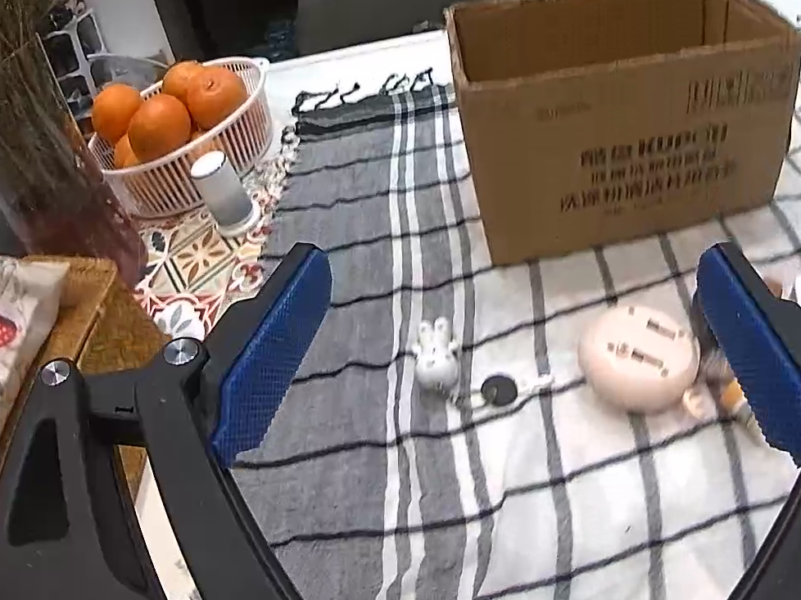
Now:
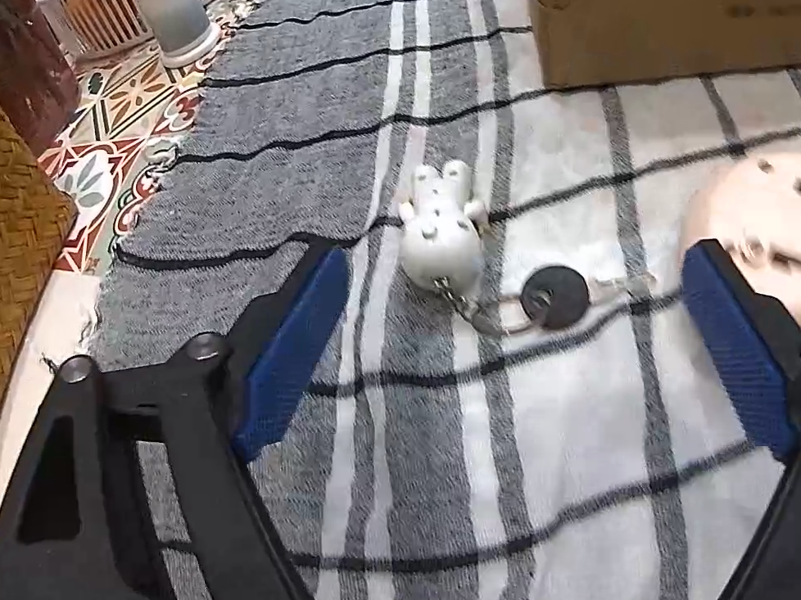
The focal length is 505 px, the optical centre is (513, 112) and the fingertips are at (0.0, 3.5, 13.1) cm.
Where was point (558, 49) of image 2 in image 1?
[497, 246]
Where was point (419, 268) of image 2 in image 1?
[426, 379]
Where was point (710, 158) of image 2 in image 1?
[594, 306]
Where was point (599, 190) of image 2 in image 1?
[525, 329]
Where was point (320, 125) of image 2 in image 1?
[353, 292]
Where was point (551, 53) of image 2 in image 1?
[493, 248]
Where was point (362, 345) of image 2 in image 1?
[398, 420]
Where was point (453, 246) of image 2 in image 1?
[443, 368]
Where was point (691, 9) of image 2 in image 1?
[579, 216]
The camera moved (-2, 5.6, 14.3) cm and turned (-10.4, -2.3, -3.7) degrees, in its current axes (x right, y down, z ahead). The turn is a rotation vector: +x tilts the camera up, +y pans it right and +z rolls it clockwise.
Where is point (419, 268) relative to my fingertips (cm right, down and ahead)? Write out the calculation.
In image 1: (426, 379)
Lens distortion: too large to triangulate
Depth ≈ 14.6 cm
Right of the camera ≈ -2.8 cm
Down from the camera ≈ 4.7 cm
Offset = (right, down, depth) − fingertips = (-2.8, 4.7, 14.6) − (0.0, 3.5, 13.1) = (-2.8, 1.2, 1.5) cm
Would closing now pinch that exact spot? maybe
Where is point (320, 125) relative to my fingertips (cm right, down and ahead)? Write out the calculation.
In image 1: (353, 292)
Lens distortion: too large to triangulate
Depth ≈ 23.0 cm
Right of the camera ≈ -9.2 cm
Down from the camera ≈ 0.6 cm
Offset = (right, down, depth) − fingertips = (-9.2, 0.6, 23.0) − (0.0, 3.5, 13.1) = (-9.2, -2.9, 9.9) cm
Would closing now pinch that exact spot? no
